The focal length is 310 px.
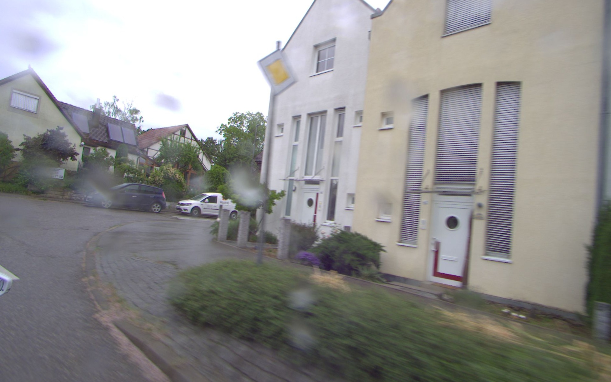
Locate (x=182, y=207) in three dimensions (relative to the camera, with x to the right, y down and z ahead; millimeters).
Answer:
(-8339, 517, 21005)

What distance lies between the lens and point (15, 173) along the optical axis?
69.2 feet

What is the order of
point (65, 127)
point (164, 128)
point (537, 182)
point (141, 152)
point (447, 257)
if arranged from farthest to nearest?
point (164, 128) > point (141, 152) > point (65, 127) > point (447, 257) > point (537, 182)

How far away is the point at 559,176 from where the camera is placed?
6561mm

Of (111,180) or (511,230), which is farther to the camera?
(111,180)

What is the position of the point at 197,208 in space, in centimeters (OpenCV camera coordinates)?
(-755, 56, 2167)

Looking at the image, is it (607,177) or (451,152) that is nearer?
(607,177)

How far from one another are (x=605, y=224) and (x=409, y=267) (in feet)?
13.2

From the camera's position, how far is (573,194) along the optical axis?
6.37 meters

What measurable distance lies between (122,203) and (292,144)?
38.0ft

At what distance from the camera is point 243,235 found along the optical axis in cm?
873

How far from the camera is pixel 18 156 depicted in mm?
21116

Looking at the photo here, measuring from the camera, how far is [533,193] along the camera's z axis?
22.3ft

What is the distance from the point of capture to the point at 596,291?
5342 millimetres

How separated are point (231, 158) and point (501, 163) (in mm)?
30463

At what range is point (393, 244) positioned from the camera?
28.7 ft

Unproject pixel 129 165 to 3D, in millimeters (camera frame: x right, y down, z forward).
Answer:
(-12324, -2290, 21823)

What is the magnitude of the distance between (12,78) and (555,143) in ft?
95.3

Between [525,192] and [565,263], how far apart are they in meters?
1.55

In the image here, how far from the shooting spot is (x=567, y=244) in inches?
249

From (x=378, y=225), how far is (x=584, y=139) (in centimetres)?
486

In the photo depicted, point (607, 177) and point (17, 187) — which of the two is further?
point (17, 187)

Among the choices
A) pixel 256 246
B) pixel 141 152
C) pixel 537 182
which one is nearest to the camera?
pixel 537 182
